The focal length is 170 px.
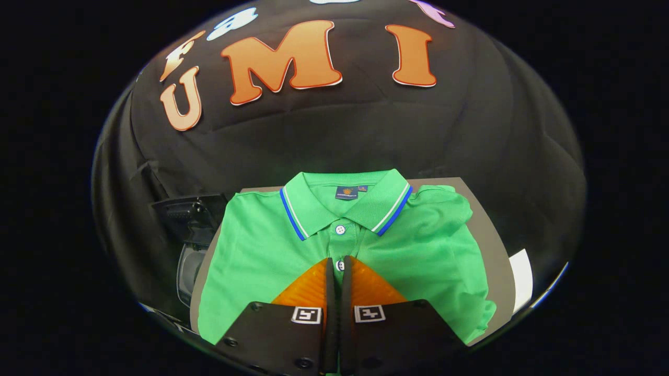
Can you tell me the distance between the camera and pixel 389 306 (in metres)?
0.062

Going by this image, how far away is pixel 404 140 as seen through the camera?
1.876ft

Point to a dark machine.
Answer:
(191, 214)

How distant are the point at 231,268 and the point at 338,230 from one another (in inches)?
5.39

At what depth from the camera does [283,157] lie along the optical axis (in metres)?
0.621

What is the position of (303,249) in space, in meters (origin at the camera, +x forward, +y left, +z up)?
(0.162, 0.037, -0.070)

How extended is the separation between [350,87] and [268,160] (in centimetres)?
43.9

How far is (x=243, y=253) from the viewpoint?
0.158 meters

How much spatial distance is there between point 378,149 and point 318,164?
240 mm

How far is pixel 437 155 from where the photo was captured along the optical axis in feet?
2.011

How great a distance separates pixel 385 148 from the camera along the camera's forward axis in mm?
598

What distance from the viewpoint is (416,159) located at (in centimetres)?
63.3

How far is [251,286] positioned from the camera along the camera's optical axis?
0.405 feet

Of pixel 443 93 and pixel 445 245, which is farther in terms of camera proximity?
pixel 443 93

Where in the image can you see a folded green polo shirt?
[418,245]

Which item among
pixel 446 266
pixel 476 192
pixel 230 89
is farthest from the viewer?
pixel 476 192

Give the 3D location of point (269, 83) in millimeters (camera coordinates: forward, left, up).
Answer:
(401, 227, 398)

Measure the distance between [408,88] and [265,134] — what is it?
1.760 ft

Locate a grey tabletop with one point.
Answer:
(494, 250)

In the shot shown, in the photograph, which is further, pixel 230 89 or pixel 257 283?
pixel 230 89
